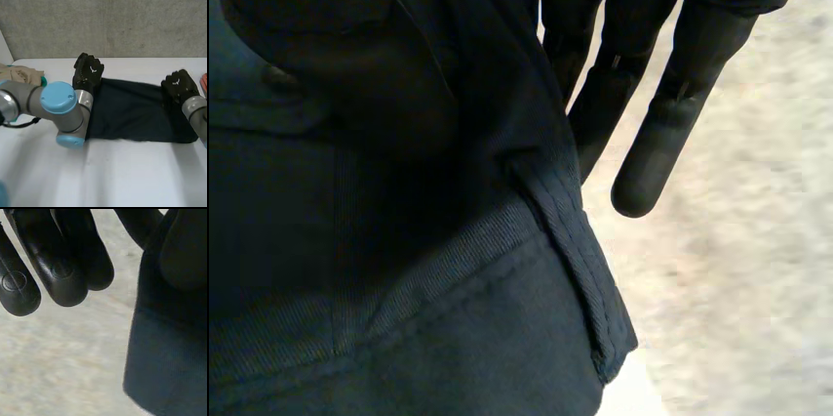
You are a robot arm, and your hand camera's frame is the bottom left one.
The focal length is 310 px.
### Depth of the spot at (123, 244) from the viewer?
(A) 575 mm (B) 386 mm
A

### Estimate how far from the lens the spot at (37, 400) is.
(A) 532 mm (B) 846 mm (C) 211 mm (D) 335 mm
A

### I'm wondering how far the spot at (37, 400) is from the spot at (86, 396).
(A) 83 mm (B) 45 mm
A

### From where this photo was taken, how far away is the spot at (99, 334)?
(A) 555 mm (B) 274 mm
A

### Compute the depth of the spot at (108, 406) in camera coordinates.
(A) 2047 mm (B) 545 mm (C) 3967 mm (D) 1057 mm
B

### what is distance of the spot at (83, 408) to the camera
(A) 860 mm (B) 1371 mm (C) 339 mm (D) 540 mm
D

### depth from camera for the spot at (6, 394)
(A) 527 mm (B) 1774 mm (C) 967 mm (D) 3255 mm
A

